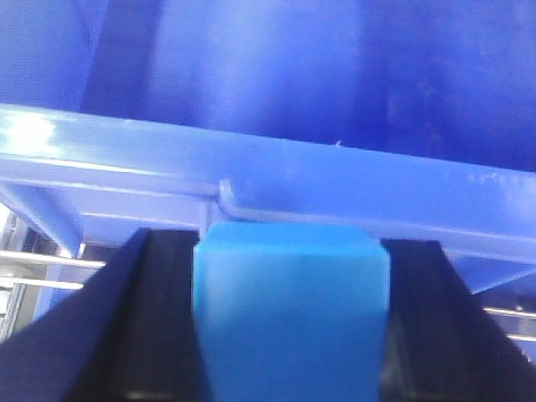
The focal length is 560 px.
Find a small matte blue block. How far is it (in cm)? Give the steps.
Location: (292, 296)
Opposite edges: (198, 334), (383, 336)
Apparent size = √((383 - 198)² + (336 - 334)²) = 185 px
Real size ≈ 3.1 cm
Depth = focal length × real size / apparent size = 560 × 3.1 / 185 = 9.4 cm
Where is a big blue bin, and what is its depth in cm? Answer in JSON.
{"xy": [219, 63], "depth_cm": 36.6}
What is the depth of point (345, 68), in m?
0.377
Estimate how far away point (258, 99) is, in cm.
35.9
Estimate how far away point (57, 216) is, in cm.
24.7
